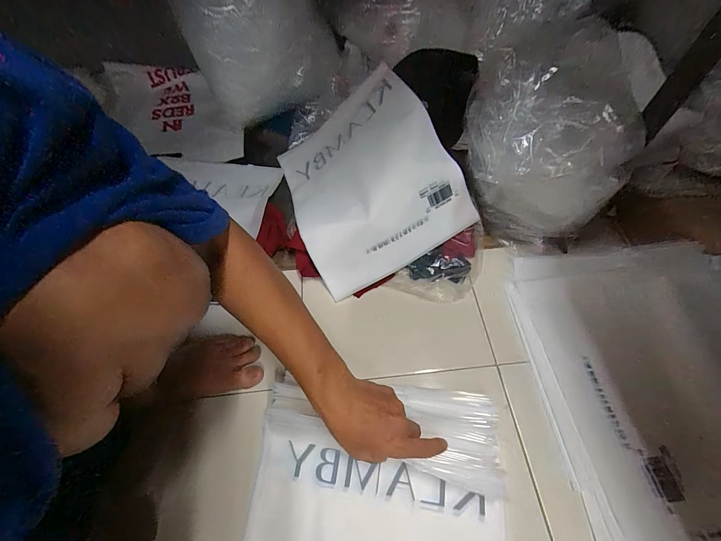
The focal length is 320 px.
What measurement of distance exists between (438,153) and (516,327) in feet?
1.033

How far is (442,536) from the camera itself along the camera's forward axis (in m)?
0.384

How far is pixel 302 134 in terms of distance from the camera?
2.382ft

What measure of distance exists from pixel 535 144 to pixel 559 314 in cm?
27.1

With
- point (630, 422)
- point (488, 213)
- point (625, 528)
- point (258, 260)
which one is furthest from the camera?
point (488, 213)

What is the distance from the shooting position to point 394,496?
1.314ft

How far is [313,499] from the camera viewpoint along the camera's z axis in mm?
406

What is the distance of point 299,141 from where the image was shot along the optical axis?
727 millimetres

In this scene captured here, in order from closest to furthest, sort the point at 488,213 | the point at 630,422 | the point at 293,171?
the point at 630,422 < the point at 488,213 < the point at 293,171

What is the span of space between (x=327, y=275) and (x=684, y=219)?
0.747 metres

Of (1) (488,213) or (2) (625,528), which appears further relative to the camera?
(1) (488,213)

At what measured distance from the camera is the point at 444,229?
55.9 cm

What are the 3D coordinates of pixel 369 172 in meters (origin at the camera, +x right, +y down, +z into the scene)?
(0.015, -0.176, 0.569)

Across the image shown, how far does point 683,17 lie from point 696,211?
0.358 metres

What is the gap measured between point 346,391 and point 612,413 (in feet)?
1.282

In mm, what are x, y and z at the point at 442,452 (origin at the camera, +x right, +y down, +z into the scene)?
(98, 216, 378)

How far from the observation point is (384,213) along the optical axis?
1.728 feet

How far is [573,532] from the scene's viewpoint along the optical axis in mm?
387

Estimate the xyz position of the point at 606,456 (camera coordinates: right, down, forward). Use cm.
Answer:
(32.6, 24.7, 42.1)

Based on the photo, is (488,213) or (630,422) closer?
(630,422)

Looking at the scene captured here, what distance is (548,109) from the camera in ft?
1.426

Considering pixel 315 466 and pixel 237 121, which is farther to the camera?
pixel 237 121

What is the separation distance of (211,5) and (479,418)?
0.839 meters
